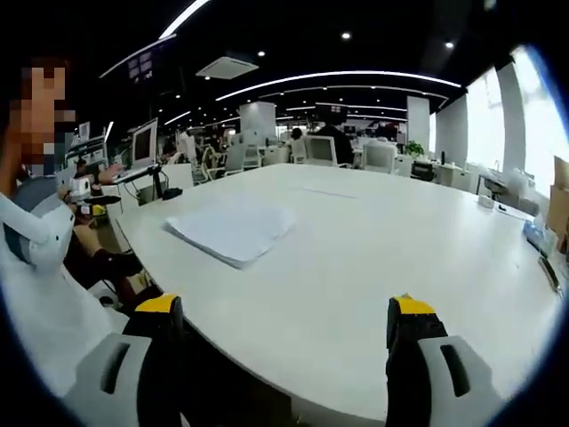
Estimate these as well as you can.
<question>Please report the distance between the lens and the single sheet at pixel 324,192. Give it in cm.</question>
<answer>66.3 centimetres.</answer>
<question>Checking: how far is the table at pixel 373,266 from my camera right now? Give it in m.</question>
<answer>0.276 metres.</answer>
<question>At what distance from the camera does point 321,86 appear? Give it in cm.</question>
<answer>461.4 centimetres.</answer>
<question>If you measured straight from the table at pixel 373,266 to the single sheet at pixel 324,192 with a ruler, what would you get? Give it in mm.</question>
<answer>423 millimetres.</answer>
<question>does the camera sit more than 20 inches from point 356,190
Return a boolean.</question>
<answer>True</answer>
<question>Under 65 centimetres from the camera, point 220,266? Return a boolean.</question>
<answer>True</answer>
